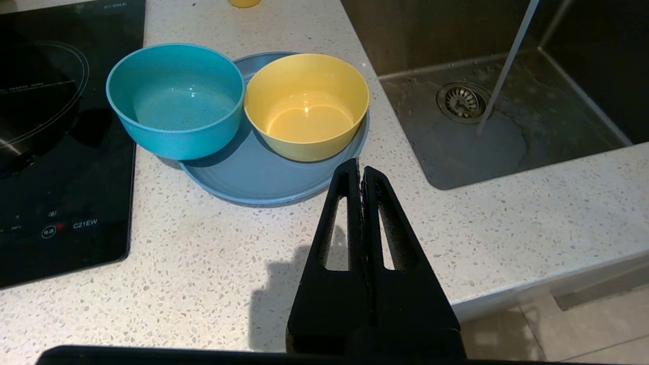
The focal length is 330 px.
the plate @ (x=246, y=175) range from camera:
0.32 m.
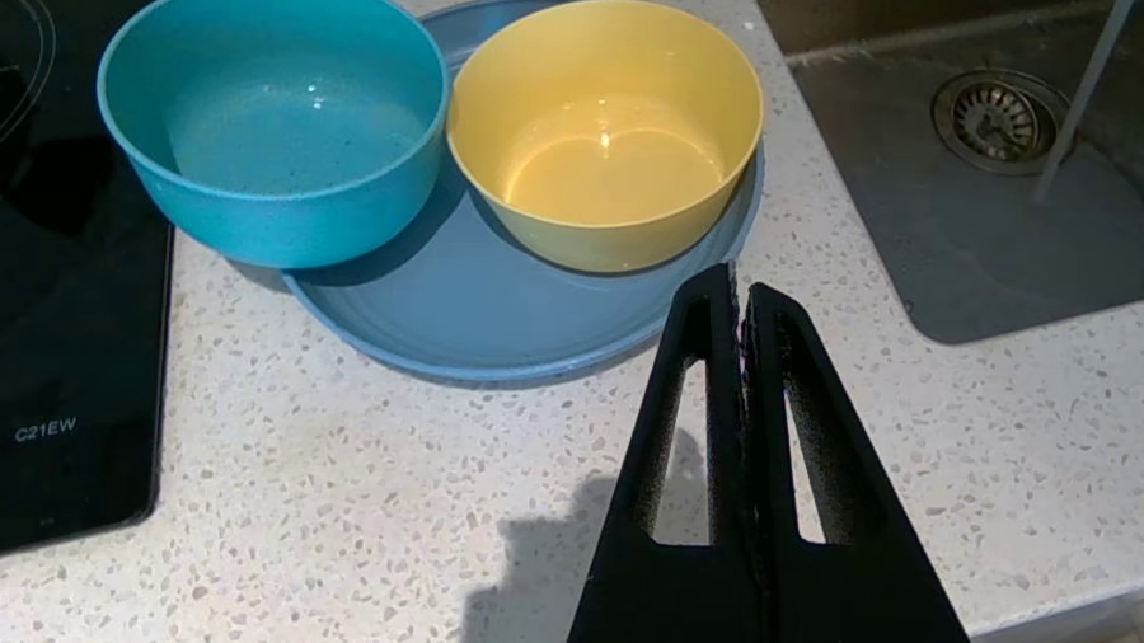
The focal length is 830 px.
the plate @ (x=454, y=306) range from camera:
0.32 m.
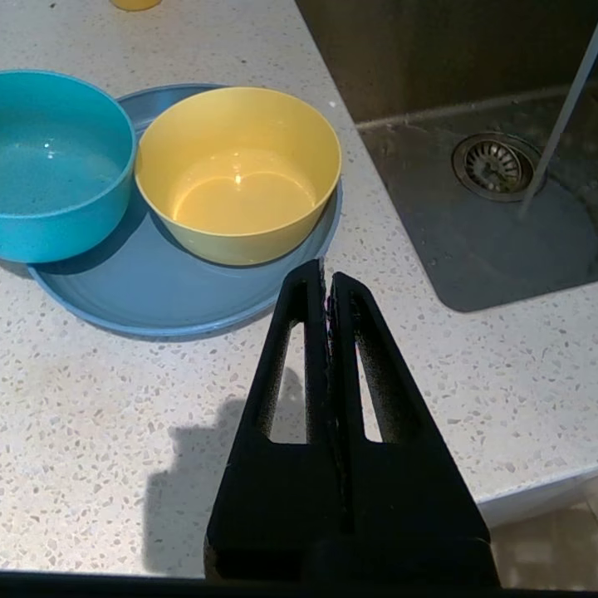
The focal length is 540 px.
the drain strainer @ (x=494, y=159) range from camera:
0.66 m.
